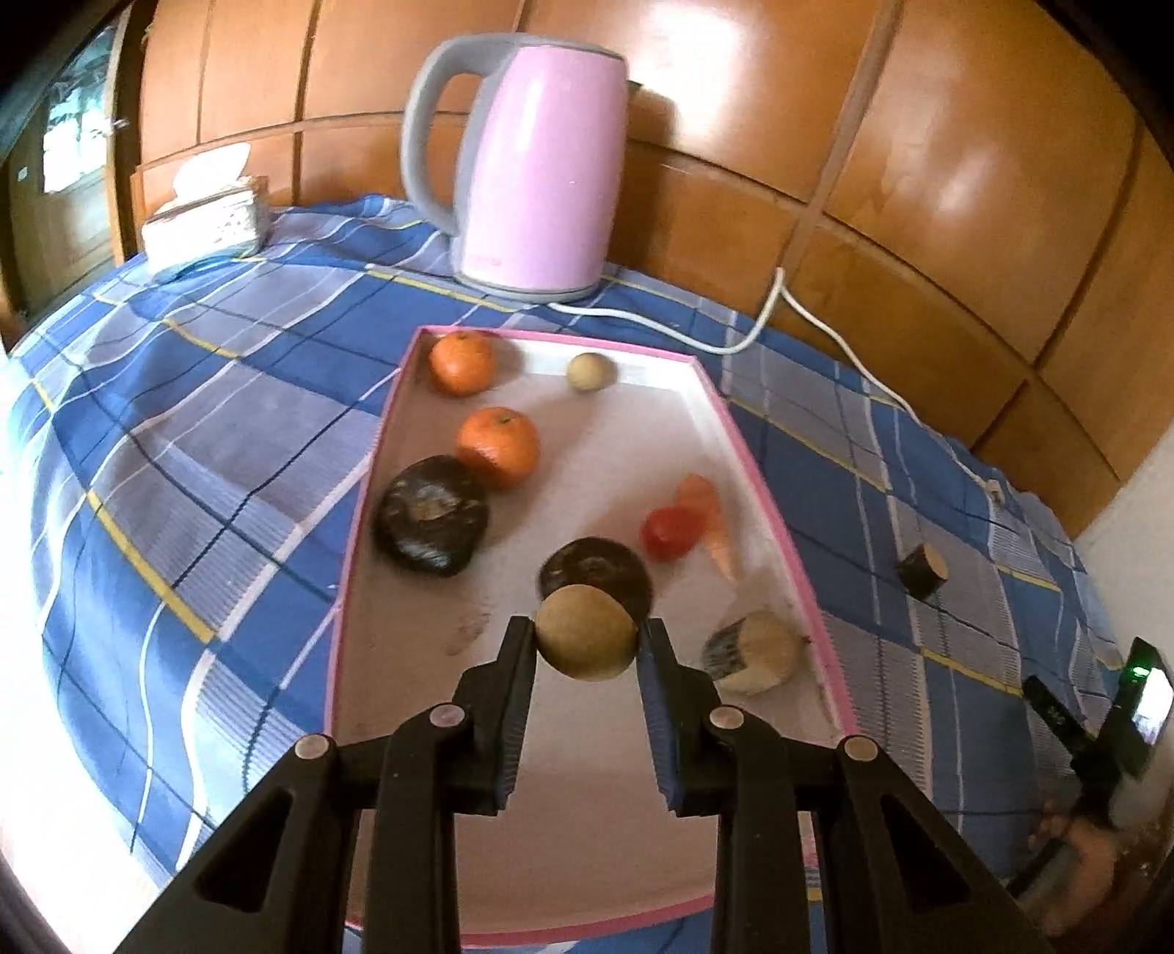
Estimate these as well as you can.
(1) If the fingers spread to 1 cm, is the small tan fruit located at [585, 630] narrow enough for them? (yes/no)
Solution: No
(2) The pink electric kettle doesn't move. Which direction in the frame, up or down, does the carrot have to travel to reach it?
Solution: up
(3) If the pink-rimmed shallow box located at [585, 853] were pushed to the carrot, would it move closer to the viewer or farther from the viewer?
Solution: farther
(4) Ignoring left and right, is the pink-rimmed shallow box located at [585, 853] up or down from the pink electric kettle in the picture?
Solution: down
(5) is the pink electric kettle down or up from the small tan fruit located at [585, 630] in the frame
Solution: up
